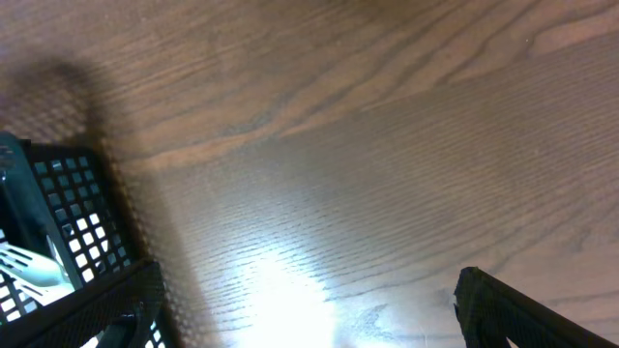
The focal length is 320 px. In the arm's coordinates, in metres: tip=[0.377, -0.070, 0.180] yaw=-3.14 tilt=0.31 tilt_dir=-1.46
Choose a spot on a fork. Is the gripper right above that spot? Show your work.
Fork: at (42, 278)
Going straight down, the gripper lands at: (315, 186)
Offset right in the picture ~ -0.245 m
Offset up in the picture ~ -0.085 m
Picture right, in the arm's axes = (cos(yaw), sin(yaw)) = (cos(-3.14), sin(-3.14)) = (-1.000, -0.002)
Picture up, in the arm's axes = (-sin(yaw), cos(yaw)) = (0.002, -1.000)
Move = offset right * picture right + offset up * picture up = -0.245 * (-1.000, -0.002) + (-0.085) * (0.002, -1.000) = (0.245, 0.085) m
Goal = tip + move = (0.377, -0.070) + (0.245, 0.085) = (0.622, 0.015) m
Length of the move = sqrt(0.245**2 + 0.085**2) = 0.259 m
Lined up (within 0.02 m)? 0.259 >= 0.02, so no
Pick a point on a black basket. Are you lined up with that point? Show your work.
Black basket: at (59, 206)
Going straight down, the gripper lands at: (315, 186)
Offset right in the picture ~ -0.182 m
Offset up in the picture ~ -0.006 m
Picture right, in the arm's axes = (cos(yaw), sin(yaw)) = (cos(-3.14), sin(-3.14)) = (-1.000, -0.002)
Picture up, in the arm's axes = (-sin(yaw), cos(yaw)) = (0.002, -1.000)
Move = offset right * picture right + offset up * picture up = -0.182 * (-1.000, -0.002) + (-0.006) * (0.002, -1.000) = (0.182, 0.006) m
Goal = tip + move = (0.377, -0.070) + (0.182, 0.006) = (0.559, -0.064) m
Length of the move = sqrt(0.182**2 + 0.006**2) = 0.182 m
Lined up (within 0.02 m)? 0.182 >= 0.02, so no
